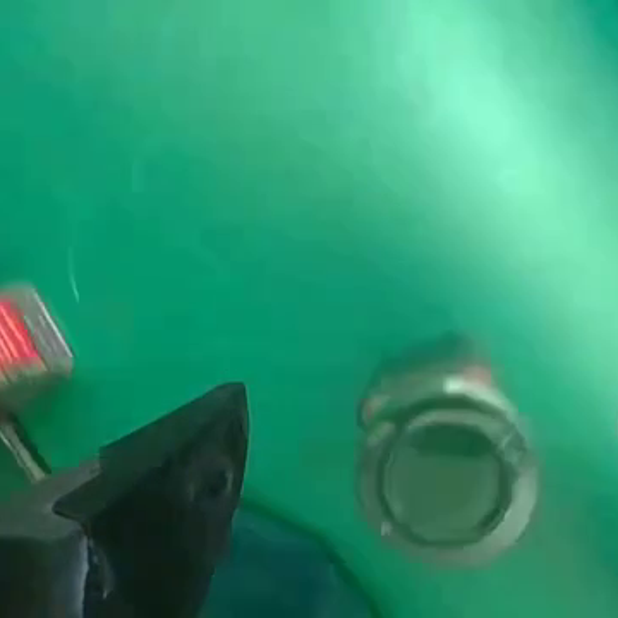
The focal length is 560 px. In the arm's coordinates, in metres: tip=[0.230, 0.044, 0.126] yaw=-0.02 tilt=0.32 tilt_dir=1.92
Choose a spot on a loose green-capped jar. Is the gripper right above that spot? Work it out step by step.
Loose green-capped jar: pixel (445, 467)
Going straight down, the gripper lands at: (447, 384)
Error right in the picture ≈ 0.000 m
Error up in the picture ≈ -0.020 m
Picture right, in the arm's axes = (cos(yaw), sin(yaw)) = (cos(-0.02), sin(-0.02)) = (1.000, -0.020)
Picture up, in the arm's axes = (-sin(yaw), cos(yaw)) = (0.020, 1.000)
Move = error right · picture right + error up · picture up = 0.000 · (1.000, -0.020) + (-0.020) · (0.020, 1.000) = (0.000, -0.020) m
Target = tip + move = (0.230, 0.044) + (0.000, -0.020) = (0.230, 0.024) m
Distance to move = √(0.000² + (-0.020)²) = 0.02000 m
Lined up (within 0.02 m)? 0.02000 ≥ 0.02, so no
